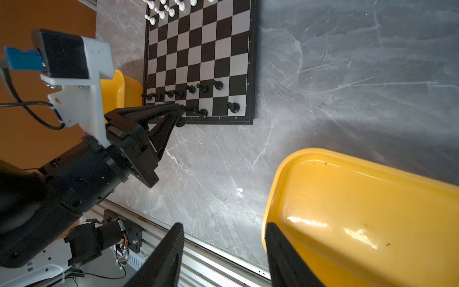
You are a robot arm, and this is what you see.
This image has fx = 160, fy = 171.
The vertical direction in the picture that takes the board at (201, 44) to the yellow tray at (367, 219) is down.
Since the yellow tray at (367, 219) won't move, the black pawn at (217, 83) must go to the right in the image to meet it.
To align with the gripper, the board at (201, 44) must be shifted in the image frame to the right.
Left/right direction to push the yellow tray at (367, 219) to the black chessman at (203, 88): left.
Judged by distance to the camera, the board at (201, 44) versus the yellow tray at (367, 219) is farther.
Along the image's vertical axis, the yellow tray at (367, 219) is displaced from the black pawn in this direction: down.
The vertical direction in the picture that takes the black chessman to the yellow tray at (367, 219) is down.
